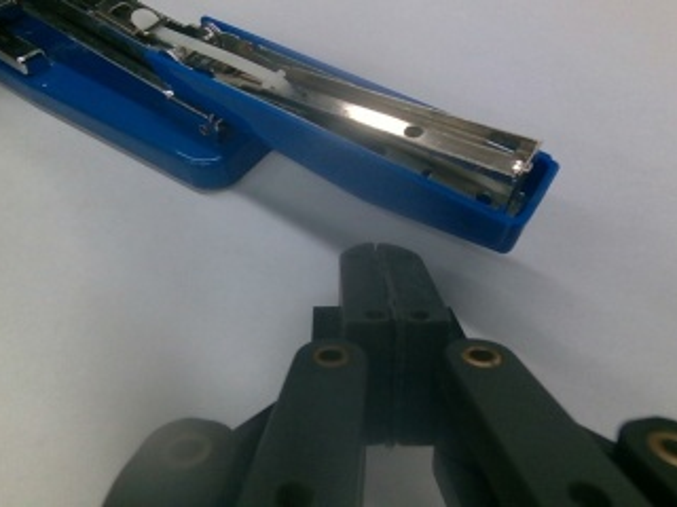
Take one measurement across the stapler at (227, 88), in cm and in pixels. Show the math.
Physical size ≈ 4.9 cm
Endpoints: (190, 187), (249, 33)
Size in pixels = √((249 - 190)² + (187 - 33)²) = 165 px
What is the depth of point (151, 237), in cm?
13.4
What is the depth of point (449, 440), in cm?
6.8
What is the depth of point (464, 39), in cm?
19.1
